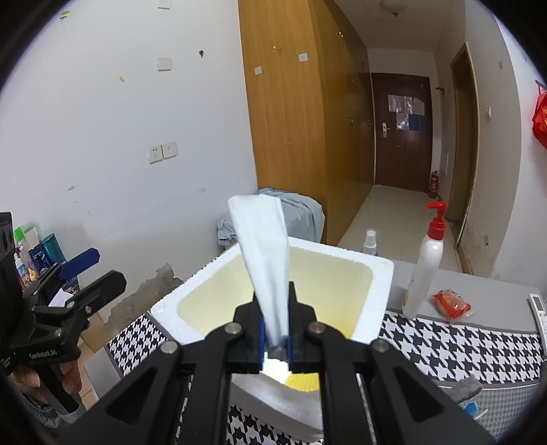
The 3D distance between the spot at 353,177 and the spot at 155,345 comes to 2.148 metres.
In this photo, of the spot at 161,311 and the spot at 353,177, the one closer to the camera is the spot at 161,311.
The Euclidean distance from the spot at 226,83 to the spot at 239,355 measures 1.562 metres.
